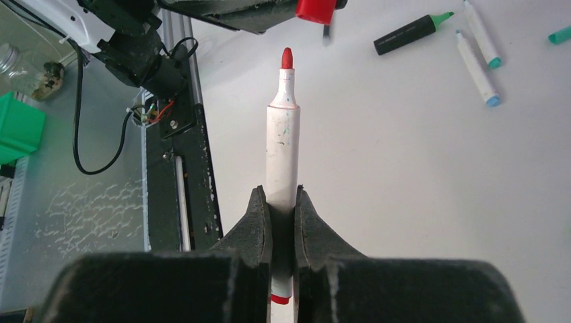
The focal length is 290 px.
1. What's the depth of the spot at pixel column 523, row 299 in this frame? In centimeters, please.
24.7 cm.
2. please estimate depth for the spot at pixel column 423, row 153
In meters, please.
0.322 m.
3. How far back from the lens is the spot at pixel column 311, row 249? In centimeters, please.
7.5 cm.
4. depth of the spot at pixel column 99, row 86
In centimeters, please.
64.3 cm.
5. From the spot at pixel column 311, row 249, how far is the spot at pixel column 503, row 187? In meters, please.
0.290 m.
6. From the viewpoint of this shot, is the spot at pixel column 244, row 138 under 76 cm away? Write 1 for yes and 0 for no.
1
